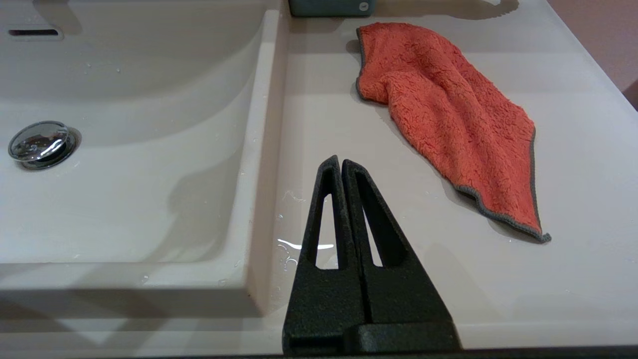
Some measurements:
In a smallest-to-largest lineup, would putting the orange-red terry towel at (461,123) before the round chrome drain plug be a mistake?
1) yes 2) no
1) yes

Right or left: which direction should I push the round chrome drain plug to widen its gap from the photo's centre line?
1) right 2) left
2) left

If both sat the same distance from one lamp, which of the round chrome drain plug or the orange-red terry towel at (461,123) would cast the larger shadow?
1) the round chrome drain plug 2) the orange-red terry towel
2) the orange-red terry towel

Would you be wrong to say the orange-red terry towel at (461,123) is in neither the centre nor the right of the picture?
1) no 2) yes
2) yes

